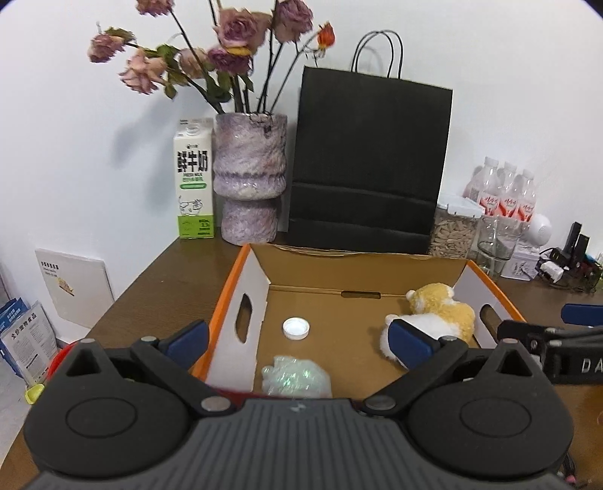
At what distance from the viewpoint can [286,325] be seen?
32.2cm

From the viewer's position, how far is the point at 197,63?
0.390 meters

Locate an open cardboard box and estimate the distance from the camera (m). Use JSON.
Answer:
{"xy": [256, 297], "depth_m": 0.336}

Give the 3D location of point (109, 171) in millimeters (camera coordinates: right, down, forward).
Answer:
(-496, -212, 593)

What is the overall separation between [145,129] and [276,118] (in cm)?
34.8

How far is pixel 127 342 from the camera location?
0.280m

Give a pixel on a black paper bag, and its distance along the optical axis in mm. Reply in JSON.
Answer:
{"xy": [367, 161], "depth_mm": 440}

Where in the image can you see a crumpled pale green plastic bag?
(296, 381)

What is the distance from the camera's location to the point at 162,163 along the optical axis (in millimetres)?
577

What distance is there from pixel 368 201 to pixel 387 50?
0.322 metres

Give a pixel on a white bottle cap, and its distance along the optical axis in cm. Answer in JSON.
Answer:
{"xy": [296, 328], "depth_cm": 31.8}

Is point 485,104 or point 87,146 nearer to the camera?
point 485,104

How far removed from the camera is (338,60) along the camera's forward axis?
0.454 metres

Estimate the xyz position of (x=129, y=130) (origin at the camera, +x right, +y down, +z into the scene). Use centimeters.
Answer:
(-41.0, -29.6, 54.4)

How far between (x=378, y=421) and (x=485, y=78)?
678 millimetres

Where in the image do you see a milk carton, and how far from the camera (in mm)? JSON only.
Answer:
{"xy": [194, 185], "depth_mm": 494}

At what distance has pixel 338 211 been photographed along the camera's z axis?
480 mm

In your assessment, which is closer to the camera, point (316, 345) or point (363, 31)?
point (316, 345)

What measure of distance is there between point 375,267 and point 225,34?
37.9cm

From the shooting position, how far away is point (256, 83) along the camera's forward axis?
0.479 metres

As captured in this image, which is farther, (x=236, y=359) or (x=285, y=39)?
(x=285, y=39)

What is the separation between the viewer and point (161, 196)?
2.008 ft
